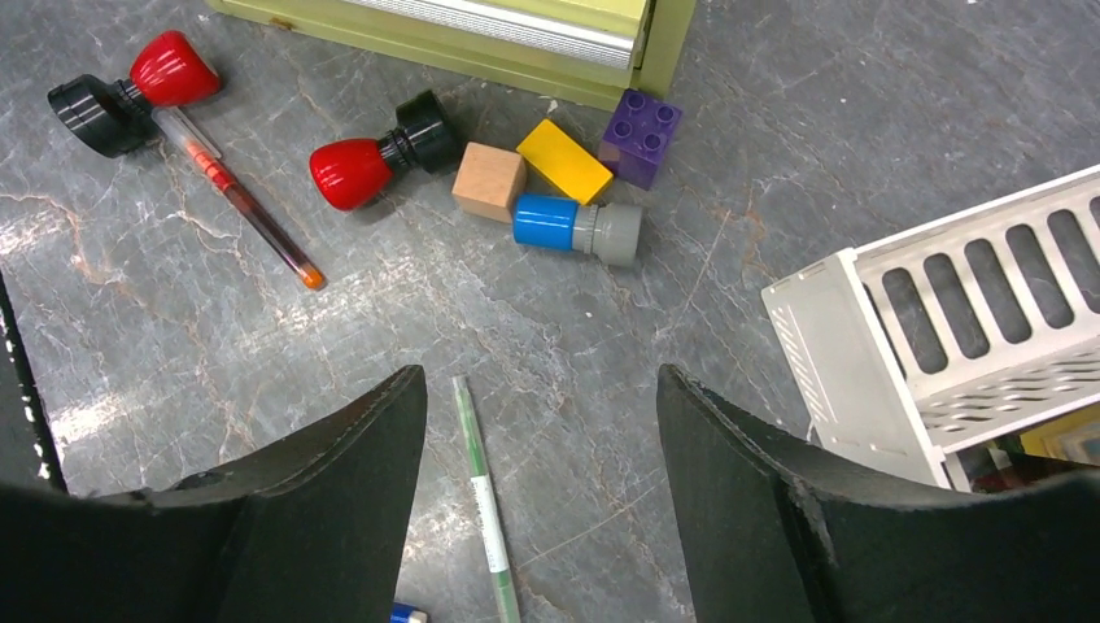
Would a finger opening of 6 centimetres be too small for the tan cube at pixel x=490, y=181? No.
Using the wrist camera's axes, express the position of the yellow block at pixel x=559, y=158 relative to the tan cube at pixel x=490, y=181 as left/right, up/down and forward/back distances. Right by 3.6 centimetres, then up by 1.6 centimetres, then forward by 1.8 centimetres.
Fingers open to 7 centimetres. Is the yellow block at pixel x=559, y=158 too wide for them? No.
